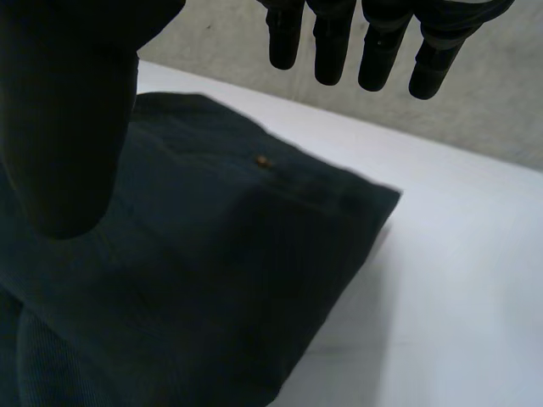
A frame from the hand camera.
Prompt: Estimate the distance between the camera and the surface at (345, 140). (in inches) Number only.
Response: 20.1

Prompt: Say the depth of the surface at (469, 108). (in inches) Number only.
Response: 21.2

Prompt: what depth is the surface at (495, 61) at
(in inches) Number only.
Response: 19.7

Prompt: Estimate how far the surface at (192, 67) lies from the surface at (469, 108) in the physical scene. (in inches) Number only.
Response: 21.9

